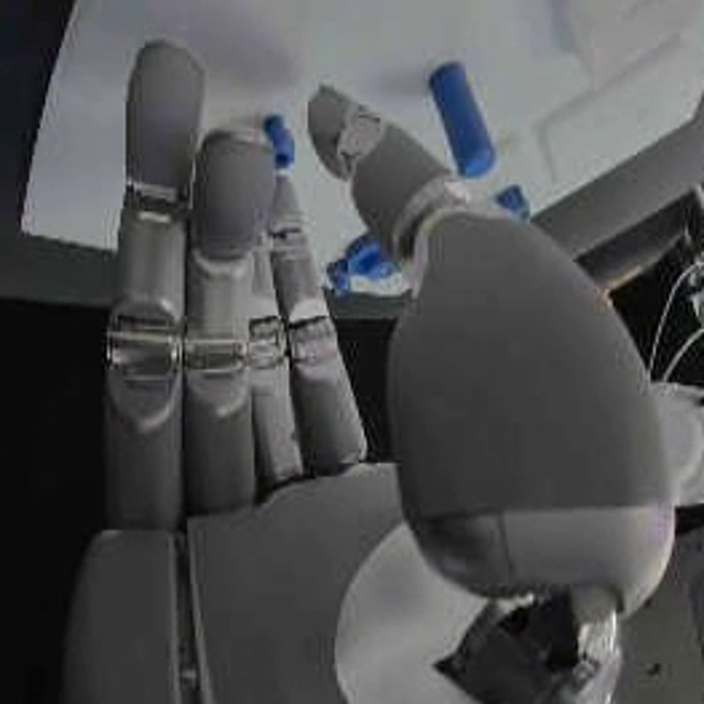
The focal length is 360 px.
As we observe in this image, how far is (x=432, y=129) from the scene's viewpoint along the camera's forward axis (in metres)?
0.178

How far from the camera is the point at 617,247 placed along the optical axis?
1.156 metres

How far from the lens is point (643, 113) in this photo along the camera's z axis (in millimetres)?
201

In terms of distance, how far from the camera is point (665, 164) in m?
0.329

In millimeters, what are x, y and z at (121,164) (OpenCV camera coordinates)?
(-113, -67, 144)

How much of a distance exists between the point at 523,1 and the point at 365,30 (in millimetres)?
72

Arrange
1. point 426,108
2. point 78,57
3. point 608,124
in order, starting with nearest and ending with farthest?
point 78,57 → point 426,108 → point 608,124

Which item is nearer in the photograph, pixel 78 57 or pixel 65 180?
pixel 78 57

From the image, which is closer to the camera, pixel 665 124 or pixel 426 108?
pixel 426 108

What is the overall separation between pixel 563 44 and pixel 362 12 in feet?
0.365

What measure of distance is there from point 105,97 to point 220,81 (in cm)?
4.8

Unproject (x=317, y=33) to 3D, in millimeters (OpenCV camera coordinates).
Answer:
(-14, -96, 113)

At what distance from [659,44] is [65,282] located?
1.408 ft

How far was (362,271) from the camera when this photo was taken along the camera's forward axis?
289 millimetres

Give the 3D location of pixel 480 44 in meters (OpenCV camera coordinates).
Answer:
(0.059, -0.110, 0.131)

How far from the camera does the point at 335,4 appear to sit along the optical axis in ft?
0.340

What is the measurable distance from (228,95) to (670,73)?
290 millimetres

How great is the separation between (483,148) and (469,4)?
52mm

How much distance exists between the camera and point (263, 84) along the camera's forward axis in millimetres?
129

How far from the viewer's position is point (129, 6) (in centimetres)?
8.0

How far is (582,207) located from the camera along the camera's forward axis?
38.3 cm

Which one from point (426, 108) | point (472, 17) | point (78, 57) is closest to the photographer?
point (78, 57)

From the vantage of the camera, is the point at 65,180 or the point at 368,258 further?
the point at 368,258
